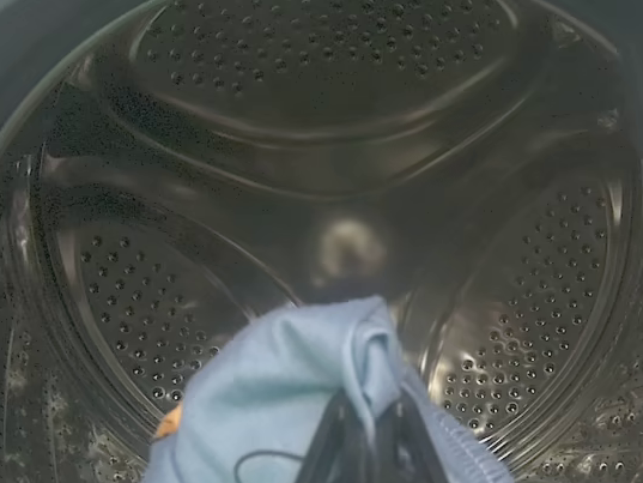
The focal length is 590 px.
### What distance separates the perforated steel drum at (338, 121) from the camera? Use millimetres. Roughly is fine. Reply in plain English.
It's 469mm away.

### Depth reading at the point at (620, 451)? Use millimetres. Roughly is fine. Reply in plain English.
Close to 426mm.

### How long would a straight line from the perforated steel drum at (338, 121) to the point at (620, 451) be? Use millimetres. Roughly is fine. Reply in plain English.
Close to 340mm.

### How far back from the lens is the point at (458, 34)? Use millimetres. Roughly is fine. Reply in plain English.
It's about 454mm away.

